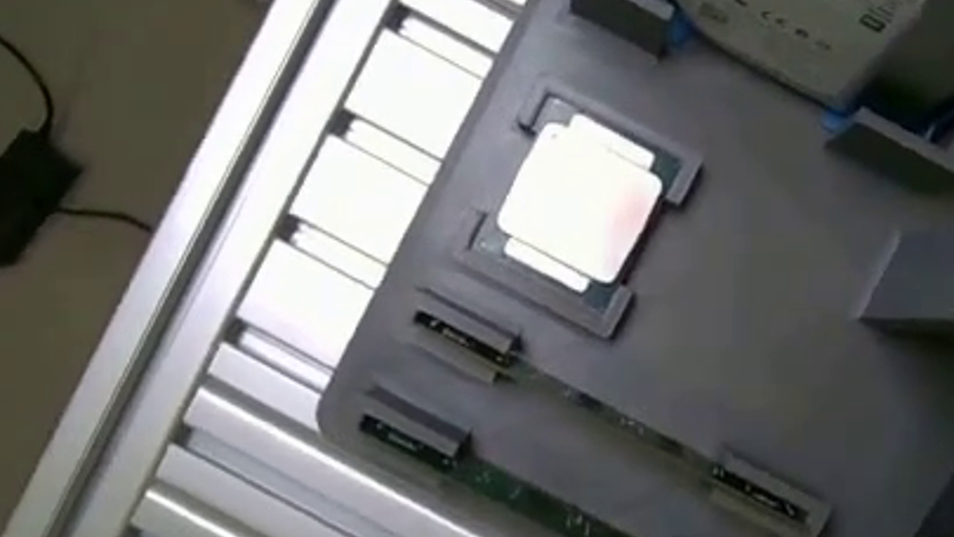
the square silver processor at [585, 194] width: 4.3 centimetres
